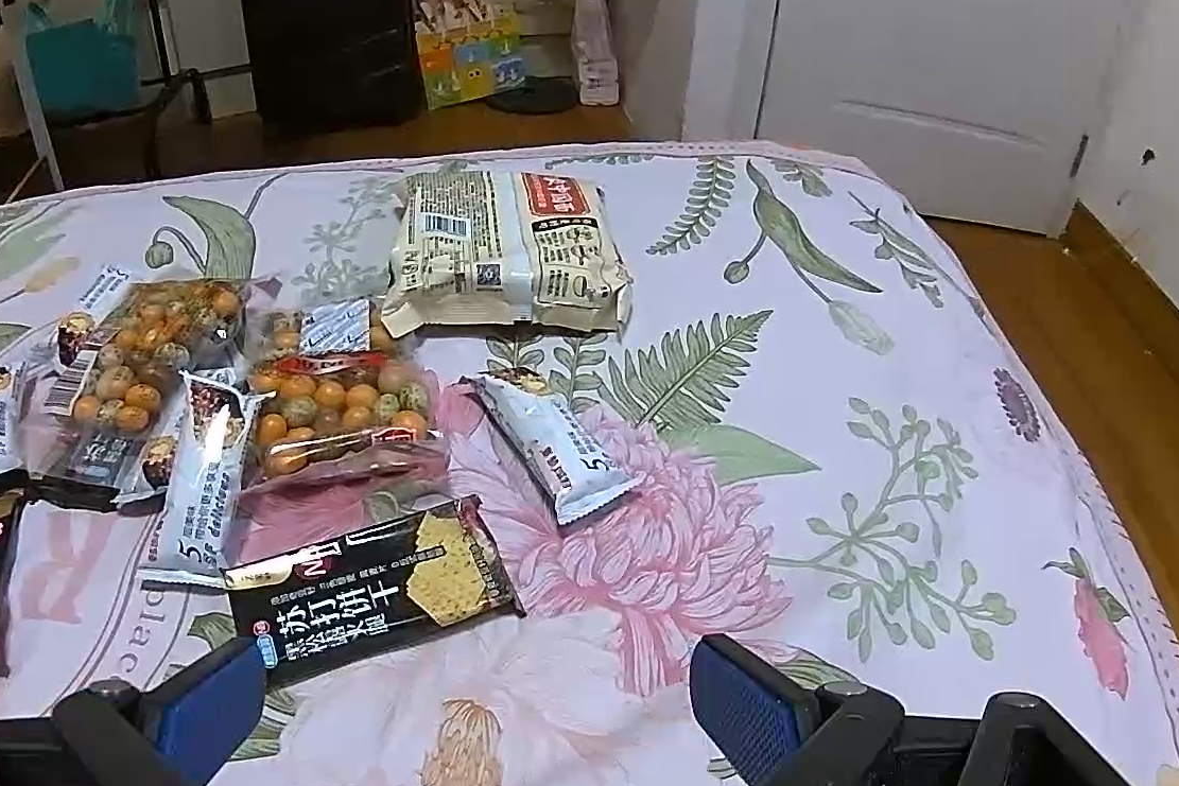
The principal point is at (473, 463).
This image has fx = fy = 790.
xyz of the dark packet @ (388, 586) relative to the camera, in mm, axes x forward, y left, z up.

322, 36, -47

